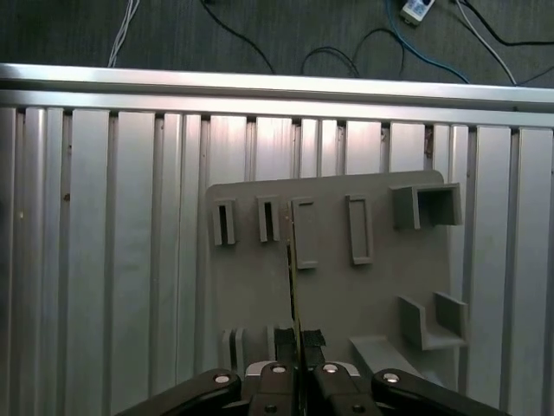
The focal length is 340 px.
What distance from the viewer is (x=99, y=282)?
0.295m

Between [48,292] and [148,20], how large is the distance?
1.104 meters

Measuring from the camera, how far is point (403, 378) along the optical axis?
10.4 centimetres

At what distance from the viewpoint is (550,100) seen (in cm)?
30.5

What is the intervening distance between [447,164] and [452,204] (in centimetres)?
5.9

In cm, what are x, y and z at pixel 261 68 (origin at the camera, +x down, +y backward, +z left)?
(-47.9, -113.1, 4.5)

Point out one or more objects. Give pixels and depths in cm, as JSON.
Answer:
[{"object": "ribbed table", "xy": [105, 261], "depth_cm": 29.5}, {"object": "grey holder plate", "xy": [346, 303], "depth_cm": 29.6}]

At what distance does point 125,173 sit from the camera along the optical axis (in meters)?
0.296

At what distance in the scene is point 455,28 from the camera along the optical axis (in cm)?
115.6

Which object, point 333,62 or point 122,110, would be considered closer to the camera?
point 122,110

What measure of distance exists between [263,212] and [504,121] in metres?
0.233

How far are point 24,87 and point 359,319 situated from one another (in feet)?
1.159

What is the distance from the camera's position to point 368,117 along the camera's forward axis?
0.302 meters

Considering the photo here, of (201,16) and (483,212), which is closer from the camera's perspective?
(483,212)

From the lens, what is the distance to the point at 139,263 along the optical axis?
0.296m

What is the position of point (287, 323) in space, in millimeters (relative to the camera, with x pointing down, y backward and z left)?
(94, -291, -10)

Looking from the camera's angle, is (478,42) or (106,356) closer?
(106,356)

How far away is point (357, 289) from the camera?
0.971 feet
